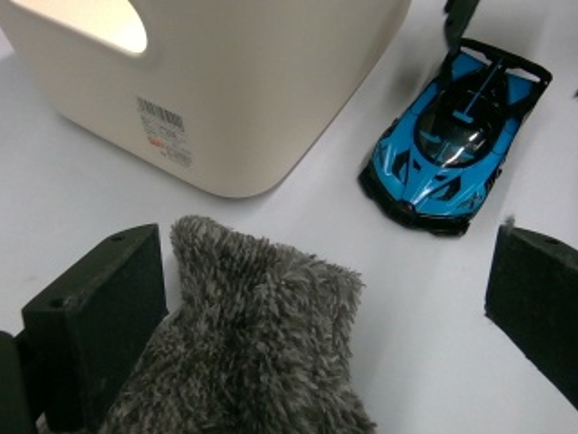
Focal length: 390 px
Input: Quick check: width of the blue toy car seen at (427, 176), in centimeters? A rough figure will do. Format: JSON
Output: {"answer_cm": 6}
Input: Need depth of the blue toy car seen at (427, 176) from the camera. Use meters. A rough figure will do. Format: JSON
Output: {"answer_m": 0.21}
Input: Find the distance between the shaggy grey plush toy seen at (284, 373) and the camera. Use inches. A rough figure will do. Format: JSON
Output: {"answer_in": 4}
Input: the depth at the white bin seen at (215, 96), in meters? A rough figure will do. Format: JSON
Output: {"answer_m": 0.15}
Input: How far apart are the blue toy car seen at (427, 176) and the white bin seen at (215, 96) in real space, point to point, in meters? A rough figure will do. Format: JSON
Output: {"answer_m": 0.12}
